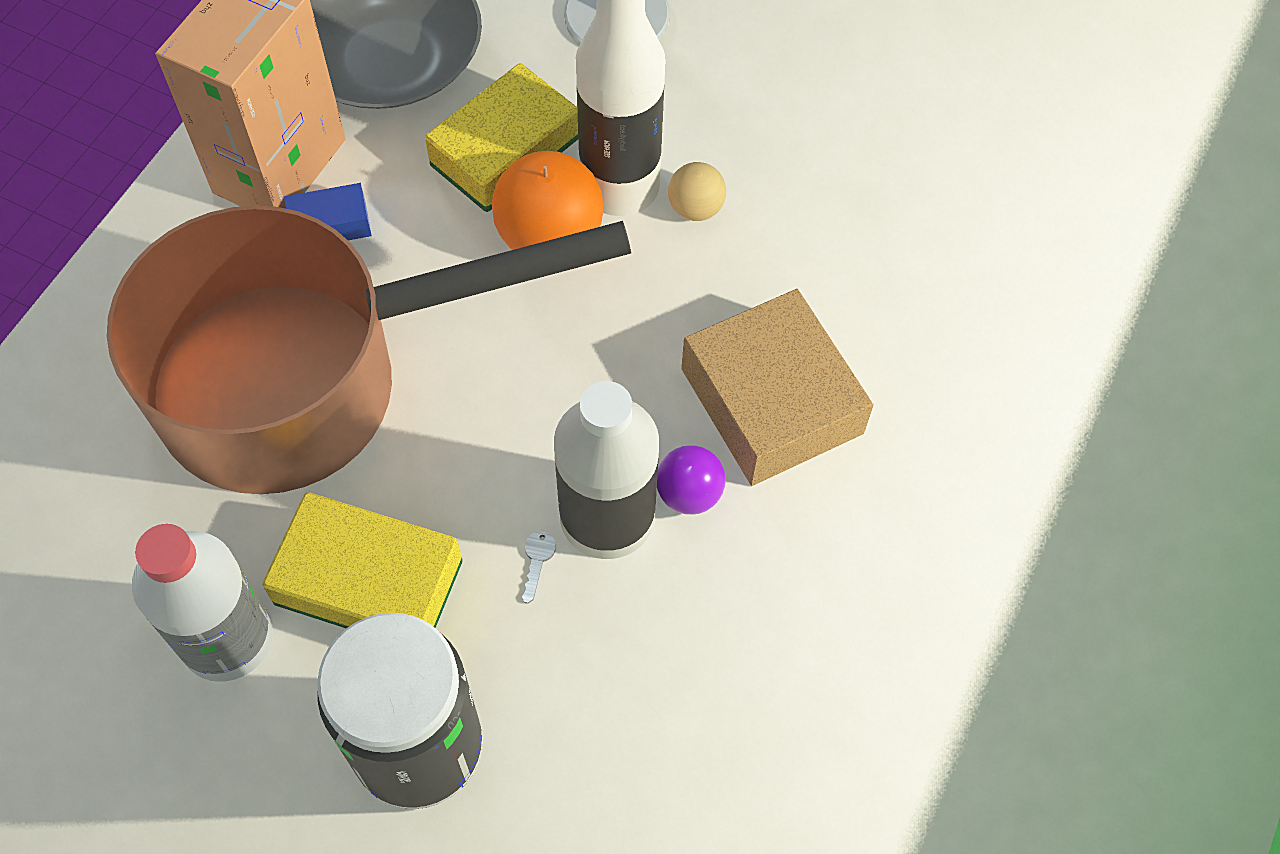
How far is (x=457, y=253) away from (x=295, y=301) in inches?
4.77

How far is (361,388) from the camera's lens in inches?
37.31

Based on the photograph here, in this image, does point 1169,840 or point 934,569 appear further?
point 934,569

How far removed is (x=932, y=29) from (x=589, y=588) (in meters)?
0.547

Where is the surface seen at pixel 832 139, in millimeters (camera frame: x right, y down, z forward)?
(148, -220, 1129)

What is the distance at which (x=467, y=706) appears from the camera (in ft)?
2.684

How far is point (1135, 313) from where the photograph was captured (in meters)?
1.062

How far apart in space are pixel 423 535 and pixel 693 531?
0.178 metres

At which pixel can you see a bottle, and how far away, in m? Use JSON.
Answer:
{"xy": [606, 472], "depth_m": 0.865}

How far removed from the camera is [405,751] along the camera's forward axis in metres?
0.786

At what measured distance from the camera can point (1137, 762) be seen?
2.998 ft

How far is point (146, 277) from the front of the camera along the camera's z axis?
3.189ft

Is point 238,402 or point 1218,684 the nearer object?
point 1218,684

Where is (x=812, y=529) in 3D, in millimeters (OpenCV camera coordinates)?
(115, 68, 982)

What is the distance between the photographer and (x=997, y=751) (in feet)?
3.004

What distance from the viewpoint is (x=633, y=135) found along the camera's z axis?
1011 mm

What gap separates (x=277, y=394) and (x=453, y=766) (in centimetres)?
31.1

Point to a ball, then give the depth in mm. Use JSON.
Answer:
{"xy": [690, 480], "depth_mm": 949}

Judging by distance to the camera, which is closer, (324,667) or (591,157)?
(324,667)
